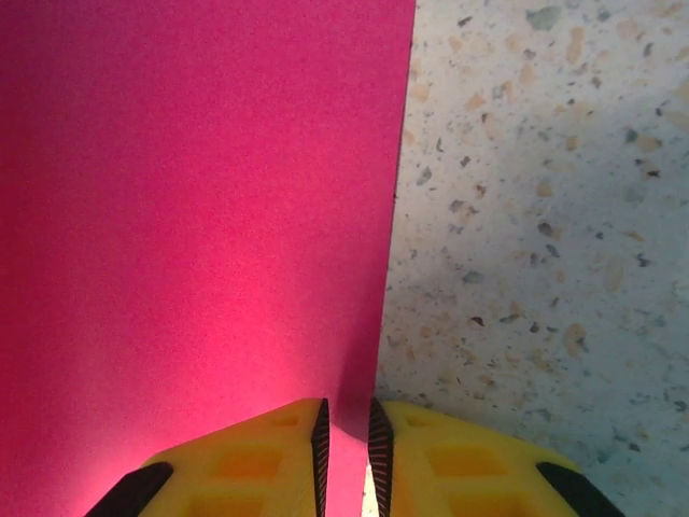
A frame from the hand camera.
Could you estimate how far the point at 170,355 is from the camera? roughly 0.109 metres
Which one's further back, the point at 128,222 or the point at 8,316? the point at 8,316
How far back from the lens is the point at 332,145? roughly 0.082 metres
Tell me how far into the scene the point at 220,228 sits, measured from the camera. roughly 0.094 metres
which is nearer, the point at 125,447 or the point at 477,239 the point at 477,239
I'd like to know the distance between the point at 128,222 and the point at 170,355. roughly 0.036 metres
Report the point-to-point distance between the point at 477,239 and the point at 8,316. roughly 0.134 metres
